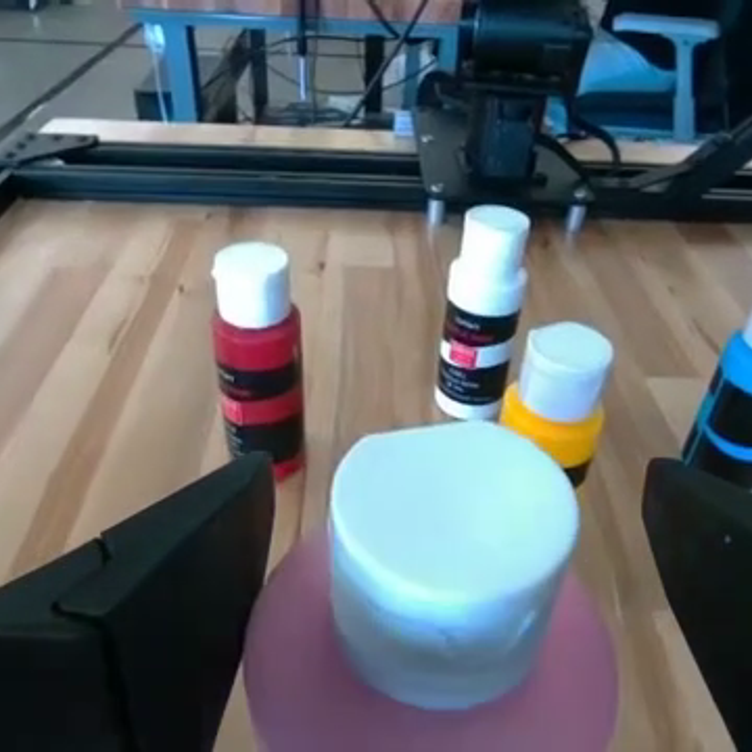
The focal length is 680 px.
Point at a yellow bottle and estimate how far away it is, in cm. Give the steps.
Position in the image: (552, 414)
Edge pixels: (519, 381), (602, 414)
Size in pixels = √((602 − 519)² + (414 − 381)²) = 89 px
Physical size ≈ 3.0 cm
Distance from the camera = focal length × physical size / size in pixels = 680 × 3.0 / 89 = 22.9 cm
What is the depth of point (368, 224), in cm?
49.8
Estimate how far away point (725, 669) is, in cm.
8.5
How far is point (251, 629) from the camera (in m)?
0.088
